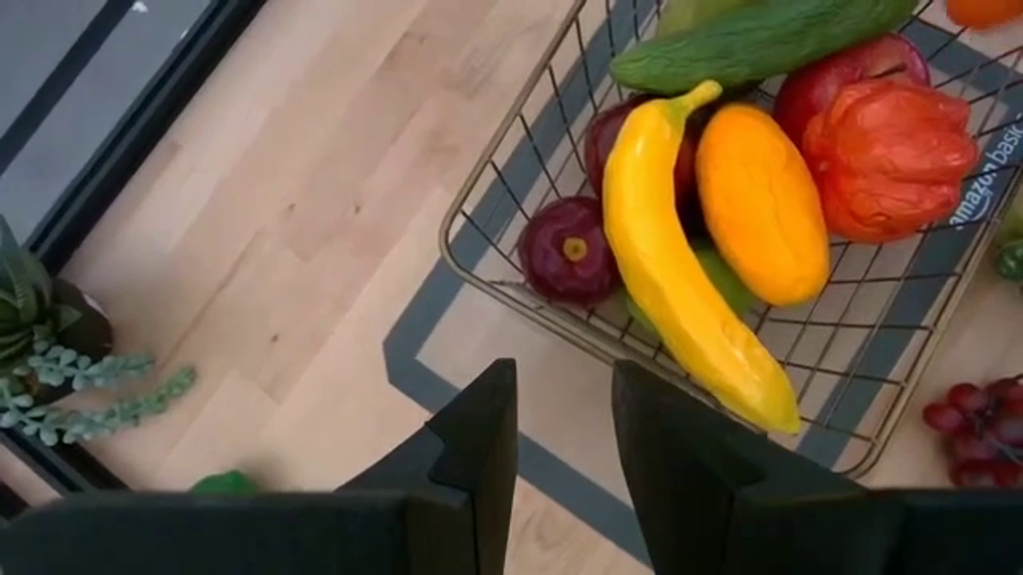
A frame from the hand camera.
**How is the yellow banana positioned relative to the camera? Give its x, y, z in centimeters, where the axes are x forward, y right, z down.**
[25.1, 8.4, -0.6]

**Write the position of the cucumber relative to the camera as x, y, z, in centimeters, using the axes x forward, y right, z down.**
[27.3, 12.6, -13.5]

